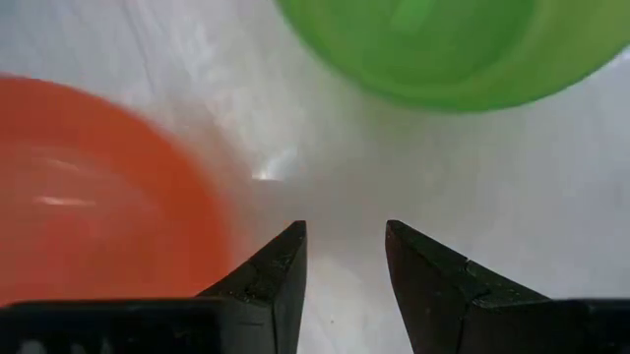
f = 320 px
Prompt: What is the depth gap between the gripper fingertips and the green bowl located at (x=452, y=49), along the approach direction only?
Response: Around 0.041 m

Prompt: In the gripper frame, where vertically is the red bowl located at (x=89, y=187) compared with the gripper's line of pointing?
Response: Up 0.004 m

Prompt: 0.02 m forward along the gripper axis — would that still leave it short of the red bowl located at (x=89, y=187)?
Response: Yes

Prompt: Please give the horizontal and the vertical move that line up the jaws with the green bowl located at (x=452, y=49).
Response: Right 0.044 m, up 0.061 m

Prompt: Relative to my gripper, is the red bowl located at (x=89, y=187) on the left or the right?
Response: Left

